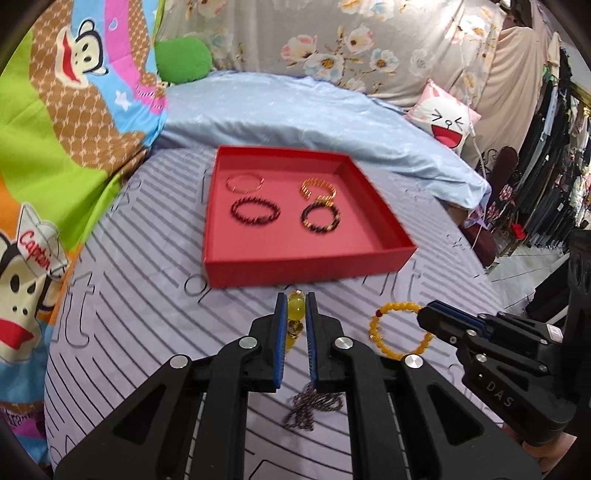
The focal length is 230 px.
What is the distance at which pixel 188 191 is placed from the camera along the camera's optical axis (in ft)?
1.061

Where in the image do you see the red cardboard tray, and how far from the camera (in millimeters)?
(296, 264), 217 millimeters

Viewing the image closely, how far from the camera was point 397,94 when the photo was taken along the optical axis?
106.1 centimetres

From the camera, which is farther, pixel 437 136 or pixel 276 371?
pixel 437 136

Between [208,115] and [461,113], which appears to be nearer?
[208,115]

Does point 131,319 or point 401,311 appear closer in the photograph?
point 131,319

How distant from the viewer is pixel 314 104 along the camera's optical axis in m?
0.726

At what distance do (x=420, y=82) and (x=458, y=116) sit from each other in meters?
0.316

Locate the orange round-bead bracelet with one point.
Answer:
[399, 329]

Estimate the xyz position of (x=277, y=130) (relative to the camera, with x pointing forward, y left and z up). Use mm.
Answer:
(499, 44, 263)

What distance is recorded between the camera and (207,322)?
0.656ft

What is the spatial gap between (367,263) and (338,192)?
0.601ft

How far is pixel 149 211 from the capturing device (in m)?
0.278

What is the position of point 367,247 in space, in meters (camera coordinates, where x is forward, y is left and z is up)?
(0.310, -0.101, -0.010)

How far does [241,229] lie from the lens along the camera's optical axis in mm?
288

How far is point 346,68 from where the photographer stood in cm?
98.9

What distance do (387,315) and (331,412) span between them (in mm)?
131

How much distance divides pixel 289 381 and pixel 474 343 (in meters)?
0.155

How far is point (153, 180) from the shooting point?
0.326 metres
